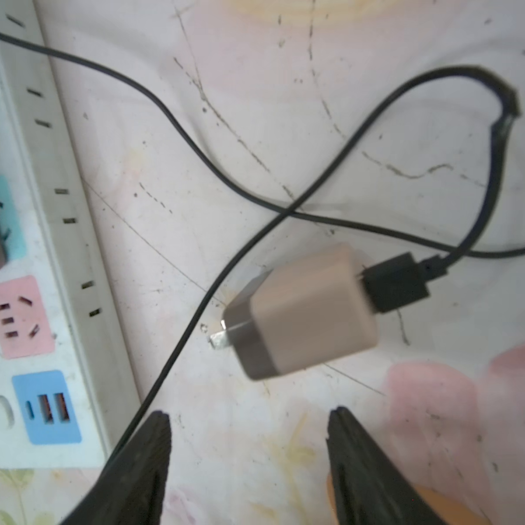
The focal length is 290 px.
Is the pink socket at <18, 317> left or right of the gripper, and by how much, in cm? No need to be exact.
left 11
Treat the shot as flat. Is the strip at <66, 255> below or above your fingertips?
above
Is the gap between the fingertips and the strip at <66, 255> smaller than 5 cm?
no
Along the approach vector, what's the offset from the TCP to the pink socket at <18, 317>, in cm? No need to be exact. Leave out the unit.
5
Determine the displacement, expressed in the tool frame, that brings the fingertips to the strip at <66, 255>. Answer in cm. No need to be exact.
left 8, up 3, forward 5
